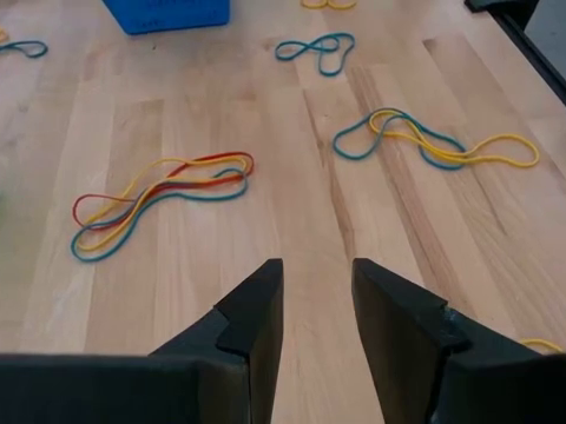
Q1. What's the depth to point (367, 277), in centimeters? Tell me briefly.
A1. The range from the camera to point (367, 277) is 9.2 centimeters.

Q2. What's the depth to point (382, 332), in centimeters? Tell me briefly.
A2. The range from the camera to point (382, 332) is 8.2 centimeters.

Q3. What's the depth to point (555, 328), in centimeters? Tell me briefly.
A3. The range from the camera to point (555, 328) is 24.1 centimeters.

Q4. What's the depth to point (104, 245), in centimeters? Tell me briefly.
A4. The range from the camera to point (104, 245) is 29.5 centimeters.

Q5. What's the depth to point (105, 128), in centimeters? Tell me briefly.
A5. The range from the camera to point (105, 128) is 36.9 centimeters.

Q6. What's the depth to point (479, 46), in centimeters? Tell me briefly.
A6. The range from the camera to point (479, 46) is 40.4 centimeters.

